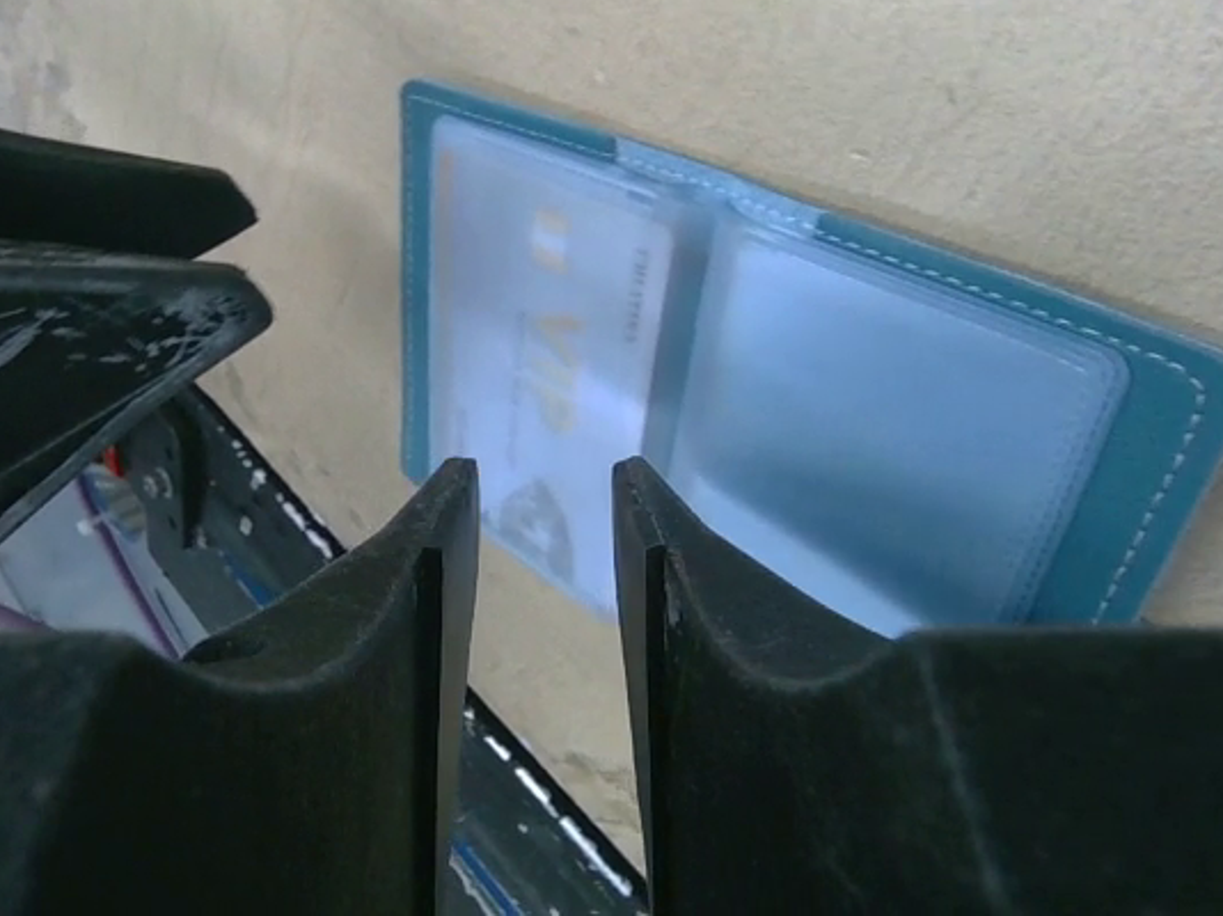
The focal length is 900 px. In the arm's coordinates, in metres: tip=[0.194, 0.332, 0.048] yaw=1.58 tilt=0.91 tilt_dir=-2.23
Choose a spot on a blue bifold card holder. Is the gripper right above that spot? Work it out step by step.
Blue bifold card holder: at (882, 436)
Going straight down, the gripper lands at: (643, 428)
Offset right in the picture ≈ 0.045 m
Offset up in the picture ≈ 0.014 m
Picture right, in the arm's axes = (cos(yaw), sin(yaw)) = (cos(1.58), sin(1.58)) = (-0.009, 1.000)
Picture up, in the arm's axes = (-sin(yaw), cos(yaw)) = (-1.000, -0.009)
Move = offset right × picture right + offset up × picture up = 0.045 × (-0.009, 1.000) + 0.014 × (-1.000, -0.009) = (-0.014, 0.045) m
New position = tip + move = (0.194, 0.332) + (-0.014, 0.045) = (0.180, 0.377) m
Length of the move = √((-0.014)² + 0.045²) = 0.047 m
Lined up (within 0.02 m)? 0.047 ≥ 0.02, so no
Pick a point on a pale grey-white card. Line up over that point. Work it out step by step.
Pale grey-white card: at (550, 344)
Going straight down, the gripper lands at: (643, 428)
Offset right in the picture ≈ -0.023 m
Offset up in the picture ≈ 0.010 m
Picture right, in the arm's axes = (cos(yaw), sin(yaw)) = (cos(1.58), sin(1.58)) = (-0.009, 1.000)
Picture up, in the arm's axes = (-sin(yaw), cos(yaw)) = (-1.000, -0.009)
Move = offset right × picture right + offset up × picture up = -0.023 × (-0.009, 1.000) + 0.010 × (-1.000, -0.009) = (-0.010, -0.023) m
New position = tip + move = (0.194, 0.332) + (-0.010, -0.023) = (0.184, 0.309) m
Length of the move = √((-0.010)² + (-0.023)²) = 0.025 m
Lined up before the move (within 0.02 m)? 0.025 ≥ 0.02, so no
